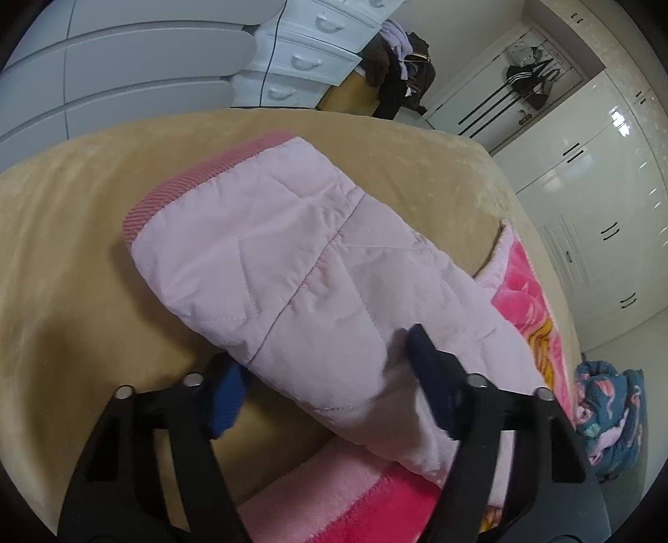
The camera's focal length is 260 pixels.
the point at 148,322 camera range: 98 mm
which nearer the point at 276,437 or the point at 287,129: the point at 276,437
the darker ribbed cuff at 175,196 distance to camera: 98 mm
